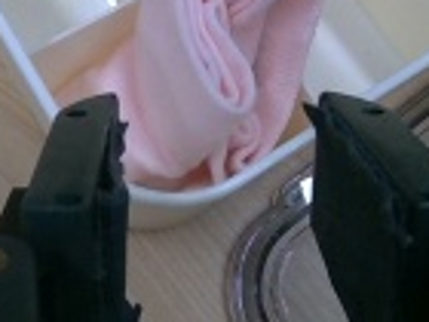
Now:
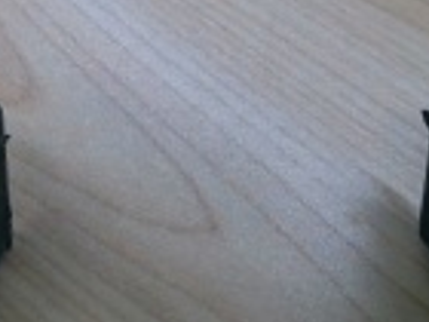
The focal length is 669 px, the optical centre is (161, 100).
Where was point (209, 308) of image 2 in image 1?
out of view
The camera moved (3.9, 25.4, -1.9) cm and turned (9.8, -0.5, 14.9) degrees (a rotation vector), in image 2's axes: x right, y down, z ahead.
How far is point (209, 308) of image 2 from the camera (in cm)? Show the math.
In image 1: out of view, so can't triangulate
Estimated depth ≈ 10.0 cm
